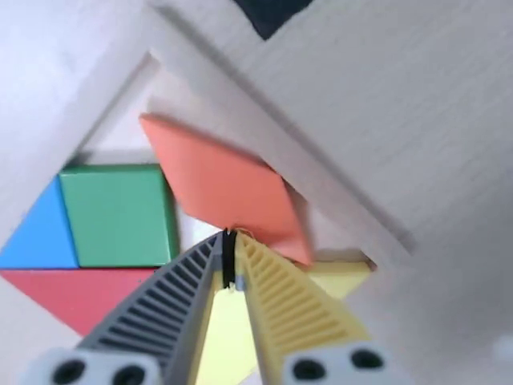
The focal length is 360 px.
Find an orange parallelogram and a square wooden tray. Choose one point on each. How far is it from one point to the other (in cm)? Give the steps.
Orange parallelogram: at (228, 188), depth ≈ 12.3 cm
Square wooden tray: at (264, 147), depth ≈ 12.2 cm
Gap in the image plane ≈ 1.8 cm
Depth gap = 12.3 - 12.2 = 0.1 cm
Straight-line distance = sqrt(gap in the image plane^2 + depth gap^2) = sqrt(1.8^2 + 0.1^2) = 1.8 cm
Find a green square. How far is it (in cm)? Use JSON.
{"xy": [119, 215], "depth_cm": 12.6}
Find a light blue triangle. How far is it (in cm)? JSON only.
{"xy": [40, 236], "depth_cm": 13.0}
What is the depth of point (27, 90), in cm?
12.1
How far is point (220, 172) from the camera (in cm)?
12.0
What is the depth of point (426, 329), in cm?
14.3
